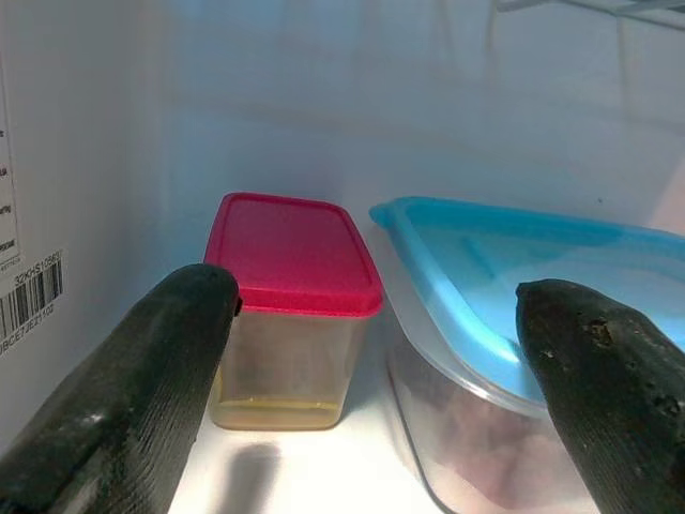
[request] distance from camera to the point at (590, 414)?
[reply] Roughly 7.2 centimetres
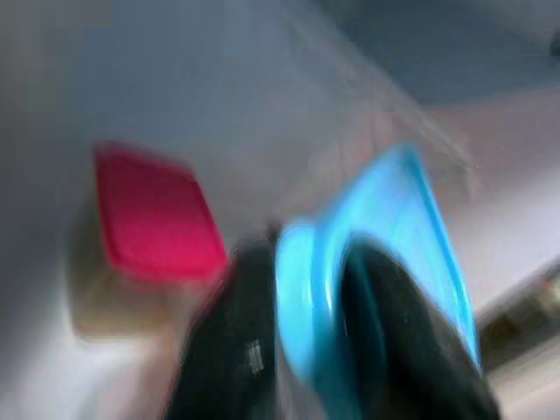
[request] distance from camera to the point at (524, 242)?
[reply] Roughly 27.6 centimetres
